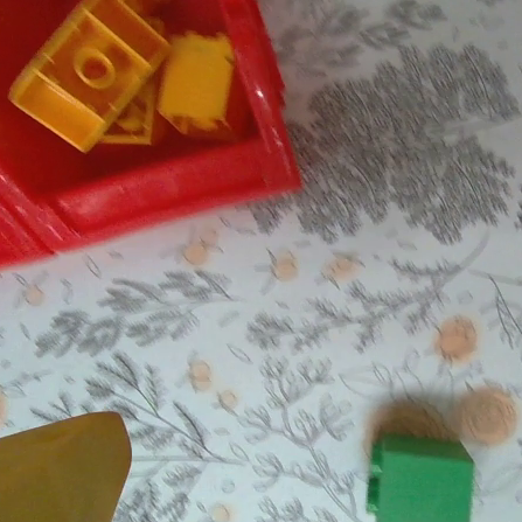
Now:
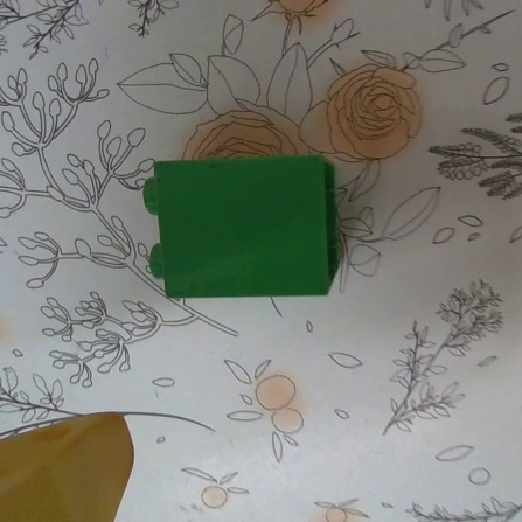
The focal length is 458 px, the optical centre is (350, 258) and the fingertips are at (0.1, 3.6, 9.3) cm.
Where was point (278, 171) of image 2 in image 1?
[450, 466]
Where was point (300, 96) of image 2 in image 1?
[446, 400]
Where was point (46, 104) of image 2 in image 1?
[295, 380]
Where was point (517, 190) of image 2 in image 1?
out of view
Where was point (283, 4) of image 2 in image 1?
[443, 349]
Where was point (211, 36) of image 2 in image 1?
[400, 359]
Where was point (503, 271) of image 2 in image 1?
out of view
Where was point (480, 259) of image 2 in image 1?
out of view
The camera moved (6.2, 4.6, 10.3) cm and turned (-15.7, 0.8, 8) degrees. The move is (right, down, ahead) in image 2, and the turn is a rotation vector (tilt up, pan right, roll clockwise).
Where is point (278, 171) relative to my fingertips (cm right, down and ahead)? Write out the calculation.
Same point in image 1: (450, 466)
Lens distortion: small
With the camera's turn undone = (450, 466) rotated by (15.7, -0.8, -8) degrees = (453, 314)
Parallax in x = 453 − 278 = 175 px
Pixels from centre = 453 − 350 = 103 px
Depth = (focal length × move right − pixels from centre × move ahead) ÷ parallax = (458 × 6.2 − 103 × 10.3) ÷ 175 = (2839.6 − 1060.9) ÷ 175 = 1778.7 ÷ 175 = 10.2 cm
Right of the camera = (x − centre x) × depth ÷ focal length = (278 − 350) × 10.2 ÷ 458 = -1.6 cm
Down from the camera = (y − centre y) × depth ÷ focal length = (171 − 258) × 10.2 ÷ 458 = -1.9 cm
Offset = (right, down, depth) − fingertips = (-1.6, -1.9, 10.2) − (0.1, 3.6, 9.3) = (-1.7, -5.5, 0.9) cm
Is that point where the fingertips would close? no
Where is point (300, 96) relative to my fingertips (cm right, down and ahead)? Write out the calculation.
Same point in image 1: (446, 400)
Lens distortion: small
With the camera's turn undone = (446, 400) rotated by (15.7, -0.8, -8) degrees = (445, 257)
Parallax in y = 257 − 96 = 161 px
Pixels from centre = 257 − 258 = -1 px
Depth = (focal length × move down − pixels from centre × move ahead) ÷ parallax = (458 × 4.6 − (-1) × 10.3) ÷ 161 = (2106.8 − (-10.3)) ÷ 161 = 2117.1 ÷ 161 = 13.1 cm
Right of the camera = (x − centre x) × depth ÷ focal length = (300 − 350) × 13.1 ÷ 458 = -1.4 cm
Down from the camera = (y − centre y) × depth ÷ focal length = (96 − 258) × 13.1 ÷ 458 = -4.6 cm
Offset = (right, down, depth) − fingertips = (-1.4, -4.6, 13.1) − (0.1, 3.6, 9.3) = (-1.5, -8.2, 3.8) cm
Is that point where the fingertips would close? no
